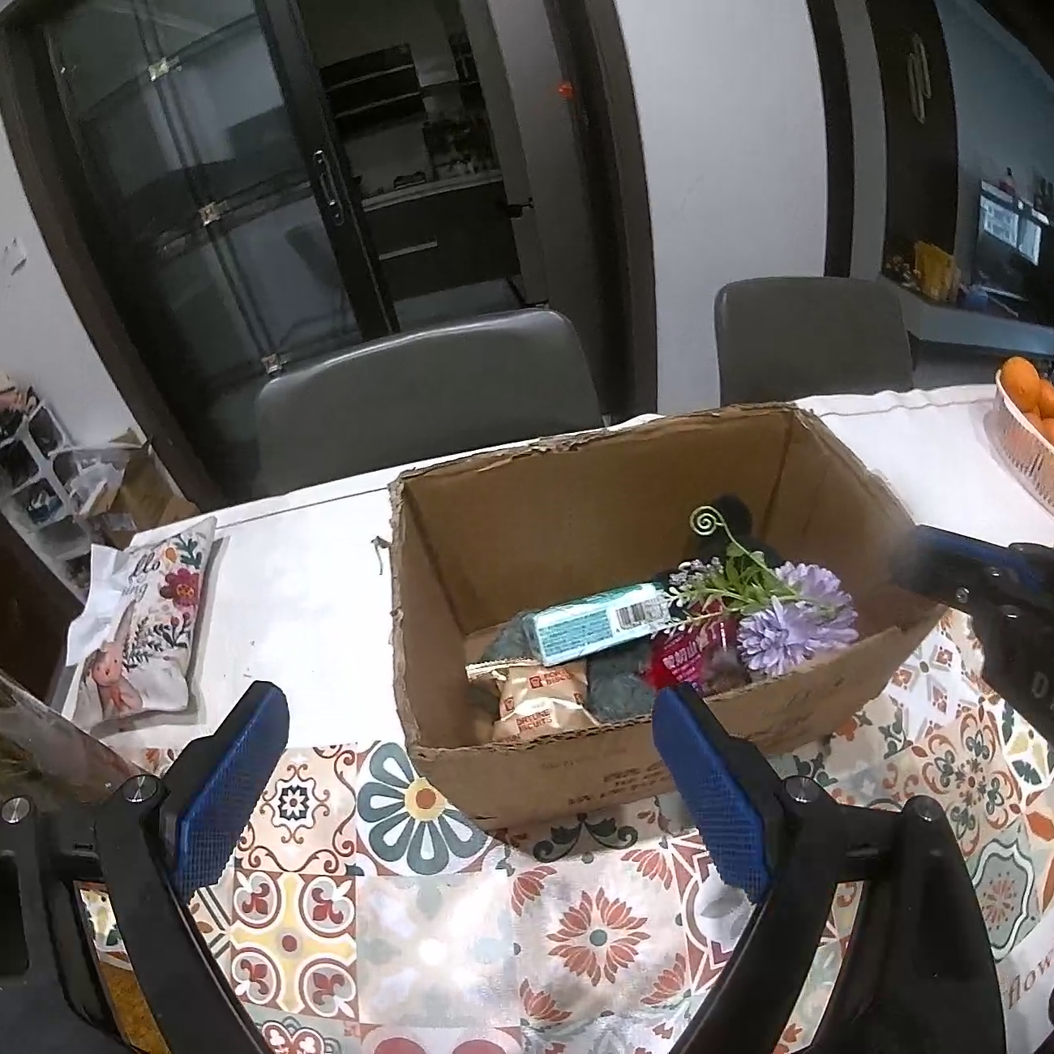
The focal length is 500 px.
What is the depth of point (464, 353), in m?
0.487
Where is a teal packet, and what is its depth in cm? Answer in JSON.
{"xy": [596, 626], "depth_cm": 24.4}
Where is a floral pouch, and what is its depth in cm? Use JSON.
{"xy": [150, 632], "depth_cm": 35.8}
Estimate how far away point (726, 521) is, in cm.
27.2
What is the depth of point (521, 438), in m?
0.519
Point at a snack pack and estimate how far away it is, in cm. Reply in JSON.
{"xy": [539, 706], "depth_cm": 23.6}
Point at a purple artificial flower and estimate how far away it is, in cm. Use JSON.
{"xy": [790, 619], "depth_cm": 18.6}
